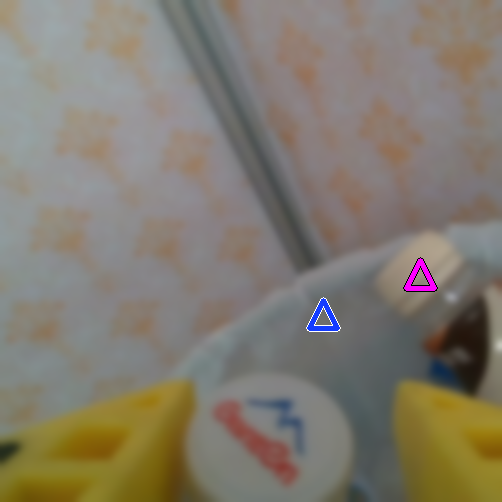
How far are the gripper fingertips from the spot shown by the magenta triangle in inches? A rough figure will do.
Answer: approx. 4 in
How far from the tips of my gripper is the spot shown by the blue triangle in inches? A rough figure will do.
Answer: approx. 3 in
